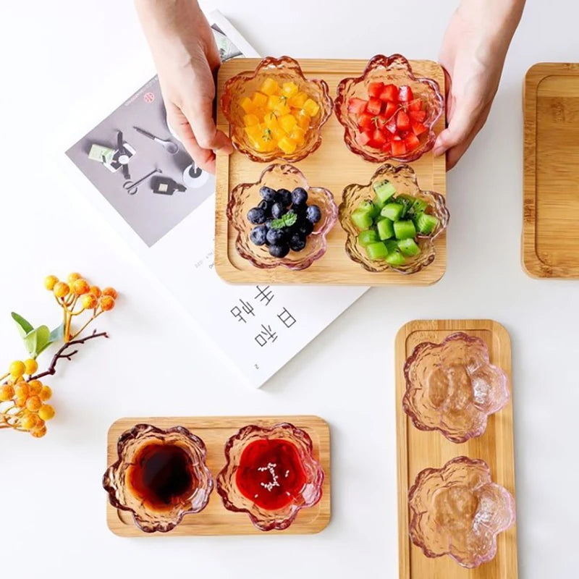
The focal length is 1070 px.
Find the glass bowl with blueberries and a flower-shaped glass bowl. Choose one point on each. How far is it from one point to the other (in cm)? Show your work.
Glass bowl with blueberries: at (281, 218), depth ≈ 84.5 cm
Flower-shaped glass bowl: at (252, 85), depth ≈ 88.0 cm
Offset in the image plane ≈ 11.4 cm
Depth offset = 88.0 − 84.5 = 3.5 cm
Distance = √(offset in the image plane² + depth offset²) = √(11.4² + 3.5²) = 11.9 cm
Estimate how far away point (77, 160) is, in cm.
95.1
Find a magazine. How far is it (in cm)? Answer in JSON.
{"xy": [185, 231], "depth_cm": 94.8}
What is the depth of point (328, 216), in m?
0.861
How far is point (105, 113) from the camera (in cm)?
95.2
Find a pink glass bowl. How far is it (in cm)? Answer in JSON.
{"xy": [459, 512], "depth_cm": 91.3}
